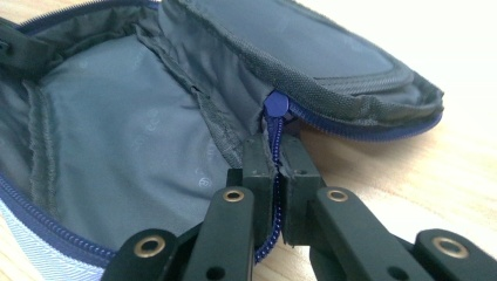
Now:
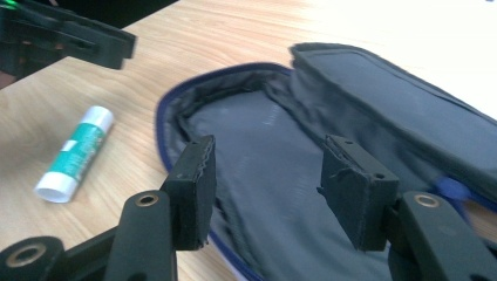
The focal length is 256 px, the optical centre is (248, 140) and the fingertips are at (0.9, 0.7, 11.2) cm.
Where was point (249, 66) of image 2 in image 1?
[105, 2]
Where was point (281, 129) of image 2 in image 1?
[145, 74]
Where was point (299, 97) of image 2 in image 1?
[167, 34]
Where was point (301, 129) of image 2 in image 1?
[167, 71]
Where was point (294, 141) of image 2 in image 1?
[157, 85]
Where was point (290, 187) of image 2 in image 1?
[133, 135]
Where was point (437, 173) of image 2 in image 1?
[268, 90]
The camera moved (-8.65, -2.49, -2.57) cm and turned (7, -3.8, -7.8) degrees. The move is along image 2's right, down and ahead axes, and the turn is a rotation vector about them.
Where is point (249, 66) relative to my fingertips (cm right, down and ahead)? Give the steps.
Same point in image 1: (105, 2)
Lens distortion: small
Without the rotation = (105, 2) rotated by (-7, 3.8, 7.8) degrees = (150, 28)
Parallax in x = 150 − 249 = -99 px
Pixels from centre = 150 − 248 = -98 px
Depth = (focal length × move right − pixels from centre × move ahead) ÷ parallax = (256 × (-8.65) − (-98) × (-2.57)) ÷ (-99) = (-2214.4 − 251.86) ÷ (-99) = -2466.26 ÷ (-99) = 24.9 cm
Right of the camera = (x − centre x) × depth ÷ focal length = (249 − 248) × 24.9 ÷ 256 = 0.1 cm
Down from the camera = (y − centre y) × depth ÷ focal length = (66 − 140) × 24.9 ÷ 256 = -7.2 cm
From the fingertips = (right, down, depth) − fingertips = (0.1, -7.2, 24.9) − (0.9, 0.7, 11.2) = (-0.8, -7.9, 13.7) cm
Is that point where the fingertips would close? no
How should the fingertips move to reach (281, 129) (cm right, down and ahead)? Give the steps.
Same point in image 1: (145, 74)
Lens distortion: small
Without the rotation = (145, 74) rotated by (-7, 3.8, 7.8) degrees = (174, 96)
Parallax in x = 174 − 281 = -107 px
Pixels from centre = 174 − 248 = -74 px
Depth = (focal length × move right − pixels from centre × move ahead) ÷ parallax = (256 × (-8.65) − (-74) × (-2.57)) ÷ (-107) = (-2214.4 − 190.18) ÷ (-107) = -2404.58 ÷ (-107) = 22.5 cm
Right of the camera = (x − centre x) × depth ÷ focal length = (281 − 248) × 22.5 ÷ 256 = 2.9 cm
Down from the camera = (y − centre y) × depth ÷ focal length = (129 − 140) × 22.5 ÷ 256 = -1.0 cm
From the fingertips = (right, down, depth) − fingertips = (2.9, -1.0, 22.5) − (0.9, 0.7, 11.2) = (2.0, -1.7, 11.3) cm
Is that point where the fingertips would close? no
